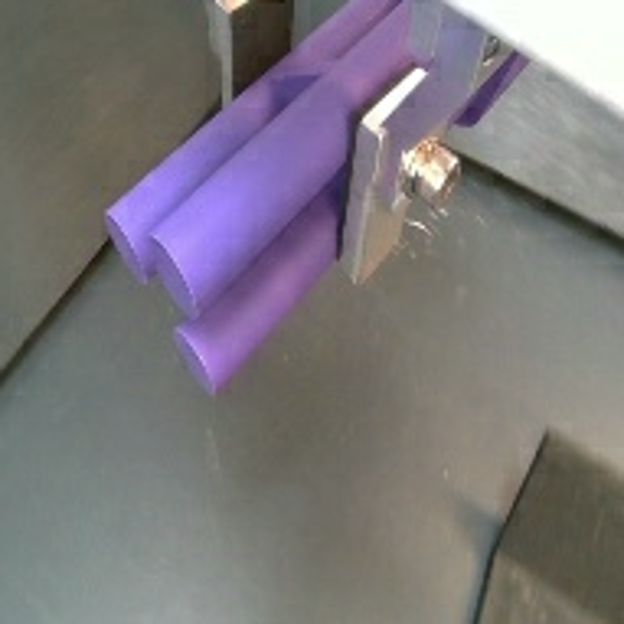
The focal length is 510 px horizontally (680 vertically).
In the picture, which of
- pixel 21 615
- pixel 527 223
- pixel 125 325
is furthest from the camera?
pixel 527 223

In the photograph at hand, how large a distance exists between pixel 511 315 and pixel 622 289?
0.06m

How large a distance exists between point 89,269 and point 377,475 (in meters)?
0.16

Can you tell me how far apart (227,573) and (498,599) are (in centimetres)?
10.2

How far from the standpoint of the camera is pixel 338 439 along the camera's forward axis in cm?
22.5

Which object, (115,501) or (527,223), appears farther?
(527,223)

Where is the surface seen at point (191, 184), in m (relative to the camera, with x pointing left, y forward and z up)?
(0.029, 0.120, 0.023)

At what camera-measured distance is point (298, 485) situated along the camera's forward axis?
214 mm

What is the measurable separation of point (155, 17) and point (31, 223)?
110mm

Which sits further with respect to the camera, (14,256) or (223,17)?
(14,256)

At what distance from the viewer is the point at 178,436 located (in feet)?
0.72

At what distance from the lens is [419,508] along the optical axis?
215 millimetres

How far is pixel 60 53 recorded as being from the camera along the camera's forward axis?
233 mm

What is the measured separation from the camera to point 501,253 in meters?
0.28

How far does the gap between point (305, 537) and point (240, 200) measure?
13.0 cm

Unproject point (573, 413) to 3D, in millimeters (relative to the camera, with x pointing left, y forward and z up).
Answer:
(-117, 239, -34)

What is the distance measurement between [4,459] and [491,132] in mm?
270

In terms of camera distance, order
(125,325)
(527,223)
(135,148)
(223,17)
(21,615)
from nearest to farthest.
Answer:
(223,17) → (21,615) → (125,325) → (135,148) → (527,223)

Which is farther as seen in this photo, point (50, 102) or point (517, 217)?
point (517, 217)

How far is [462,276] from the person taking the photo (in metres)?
0.27

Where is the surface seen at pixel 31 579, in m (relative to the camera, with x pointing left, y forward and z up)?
(0.108, 0.189, -0.077)

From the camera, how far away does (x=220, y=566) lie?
19.8 cm

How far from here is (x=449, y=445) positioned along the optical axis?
0.746 feet
